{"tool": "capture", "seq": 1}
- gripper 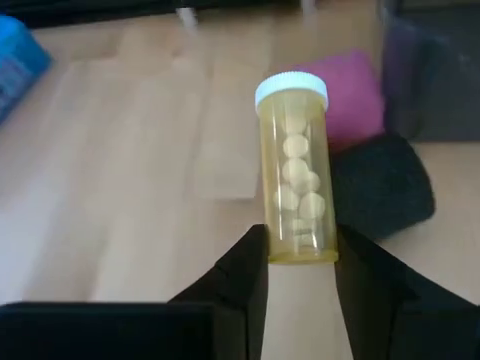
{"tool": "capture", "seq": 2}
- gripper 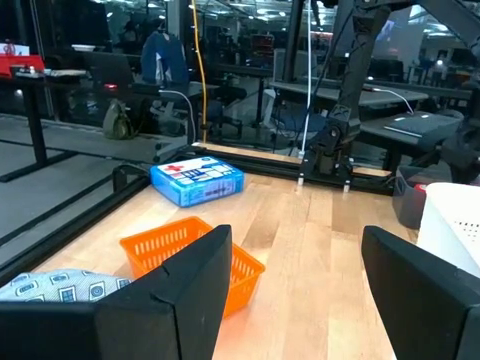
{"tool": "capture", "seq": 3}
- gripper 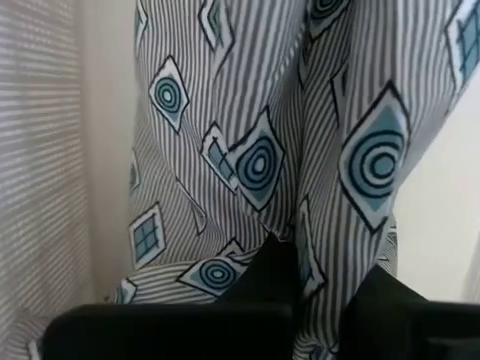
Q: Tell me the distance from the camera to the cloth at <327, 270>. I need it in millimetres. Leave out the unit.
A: 70
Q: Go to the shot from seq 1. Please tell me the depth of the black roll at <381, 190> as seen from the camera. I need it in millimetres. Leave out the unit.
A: 151
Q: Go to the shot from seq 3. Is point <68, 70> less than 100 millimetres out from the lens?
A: No.
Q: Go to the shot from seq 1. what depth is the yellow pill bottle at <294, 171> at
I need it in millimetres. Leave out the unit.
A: 98
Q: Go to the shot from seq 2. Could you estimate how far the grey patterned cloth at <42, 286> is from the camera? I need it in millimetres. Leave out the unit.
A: 379
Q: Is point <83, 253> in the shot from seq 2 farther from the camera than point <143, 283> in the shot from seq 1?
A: Yes.
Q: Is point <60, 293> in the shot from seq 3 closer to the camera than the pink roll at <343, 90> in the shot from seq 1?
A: No.
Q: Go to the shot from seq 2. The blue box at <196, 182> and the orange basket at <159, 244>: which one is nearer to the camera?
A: orange basket
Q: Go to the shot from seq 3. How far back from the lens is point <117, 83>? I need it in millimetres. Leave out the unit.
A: 236
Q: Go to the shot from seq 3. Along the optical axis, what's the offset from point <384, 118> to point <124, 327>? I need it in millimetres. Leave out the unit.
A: -26
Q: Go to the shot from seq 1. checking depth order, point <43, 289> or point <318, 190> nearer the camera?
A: point <318, 190>
